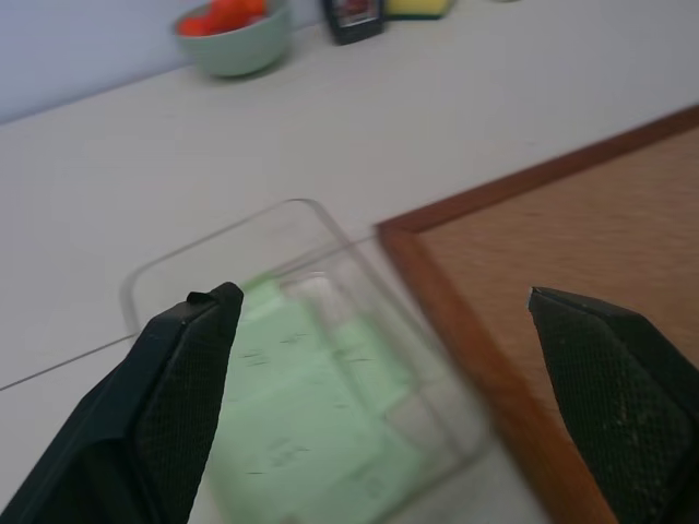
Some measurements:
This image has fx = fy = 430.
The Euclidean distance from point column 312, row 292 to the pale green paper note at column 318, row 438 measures 8.8 centimetres.
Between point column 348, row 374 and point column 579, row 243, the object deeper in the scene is point column 579, row 243.
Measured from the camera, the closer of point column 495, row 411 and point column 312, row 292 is point column 495, row 411.
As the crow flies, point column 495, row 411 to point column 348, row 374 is 6.4 centimetres.
